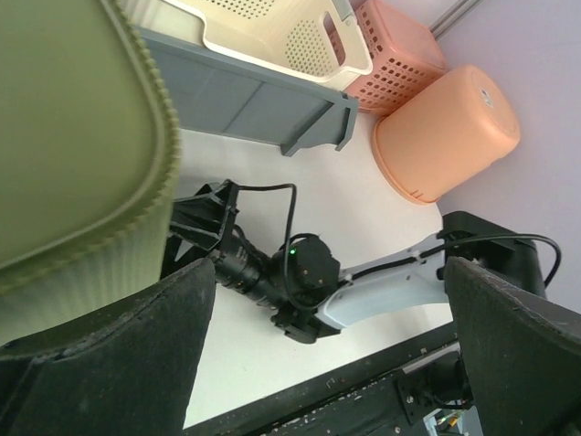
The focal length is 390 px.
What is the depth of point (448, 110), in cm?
76.3
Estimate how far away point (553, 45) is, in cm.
82.4
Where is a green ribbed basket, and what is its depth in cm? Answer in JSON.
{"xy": [75, 249], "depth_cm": 15.8}
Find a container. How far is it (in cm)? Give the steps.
Position in the image: (452, 130)
Endpoints: (383, 175), (503, 96)
Apparent size = √((503 - 383)² + (175 - 96)²) = 144 px
Real size ≈ 30.3 cm
Distance = focal length · real size / apparent size = 390 · 30.3 / 144 = 82.1 cm
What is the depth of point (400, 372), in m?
0.655
